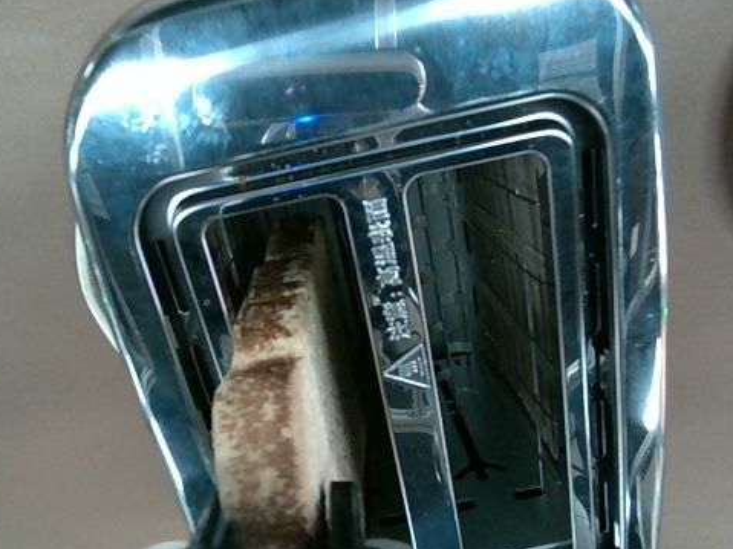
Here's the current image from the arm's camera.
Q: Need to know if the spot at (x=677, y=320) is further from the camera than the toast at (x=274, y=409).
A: Yes
